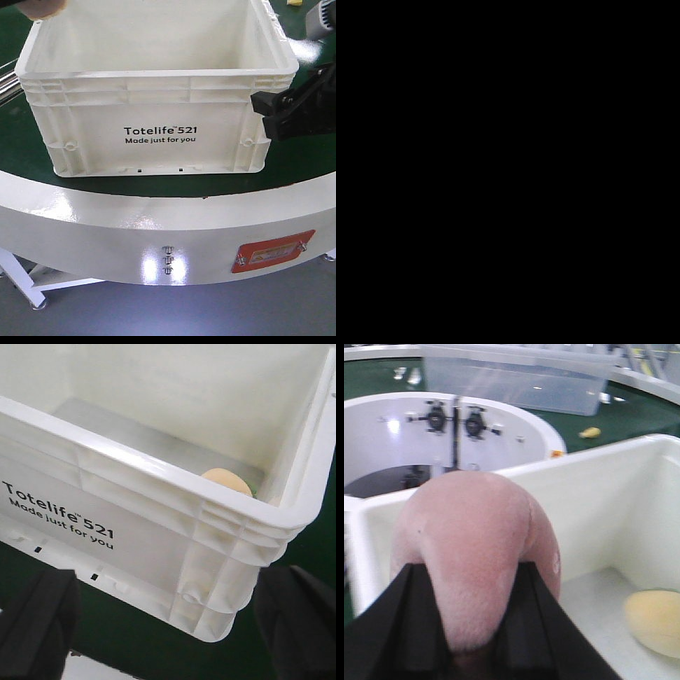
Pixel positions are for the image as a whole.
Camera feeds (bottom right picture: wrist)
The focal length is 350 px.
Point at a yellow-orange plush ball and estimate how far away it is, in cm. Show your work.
Position in the image: (666, 622)
Edges: (664, 590), (664, 654)
Apparent size = 654 - 590 = 64 px
True size ~ 7.0 cm
Distance from the camera = focal length * true size / apparent size = 350 * 7.0 / 64 = 38.3 cm
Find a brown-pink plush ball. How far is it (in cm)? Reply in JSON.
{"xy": [471, 535], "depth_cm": 10.1}
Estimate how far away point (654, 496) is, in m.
0.426
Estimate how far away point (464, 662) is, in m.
0.090
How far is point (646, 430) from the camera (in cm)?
93.9
